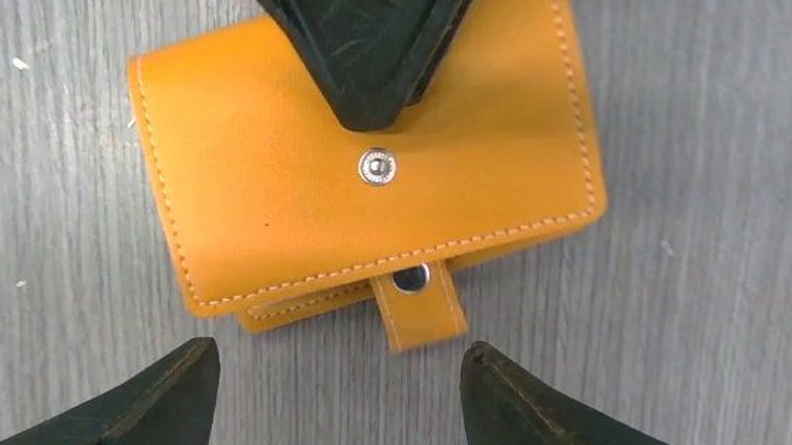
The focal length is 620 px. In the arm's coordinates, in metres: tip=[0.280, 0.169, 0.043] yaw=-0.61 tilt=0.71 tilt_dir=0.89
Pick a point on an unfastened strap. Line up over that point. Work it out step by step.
Unfastened strap: pixel (417, 304)
Spot straight below the gripper: (328, 324)
Offset right in the image ≈ 0.021 m
Offset up in the image ≈ 0.010 m
Image right, in the arm's axes = (cos(yaw), sin(yaw)) = (cos(-0.61), sin(-0.61)) = (0.820, -0.573)
Image up, in the arm's axes = (-sin(yaw), cos(yaw)) = (0.573, 0.820)
Move = offset right × image right + offset up × image up = 0.021 × (0.820, -0.573) + 0.010 × (0.573, 0.820) = (0.023, -0.004) m
New position = tip + move = (0.280, 0.169) + (0.023, -0.004) = (0.303, 0.165) m
Distance to move = √(0.023² + (-0.004)²) = 0.023 m
Lined up before moving (within 0.02 m)? 0.023 ≥ 0.02, so no
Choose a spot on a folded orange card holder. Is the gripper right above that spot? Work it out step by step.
Folded orange card holder: pixel (248, 201)
Spot straight below the gripper: (328, 324)
Offset right in the image ≈ -0.021 m
Offset up in the image ≈ 0.037 m
Image right, in the arm's axes = (cos(yaw), sin(yaw)) = (cos(-0.61), sin(-0.61)) = (0.820, -0.573)
Image up, in the arm's axes = (-sin(yaw), cos(yaw)) = (0.573, 0.820)
Move = offset right × image right + offset up × image up = -0.021 × (0.820, -0.573) + 0.037 × (0.573, 0.820) = (0.004, 0.042) m
New position = tip + move = (0.280, 0.169) + (0.004, 0.042) = (0.284, 0.211) m
Distance to move = √(0.004² + 0.042²) = 0.042 m
Lined up (within 0.02 m)? 0.042 ≥ 0.02, so no
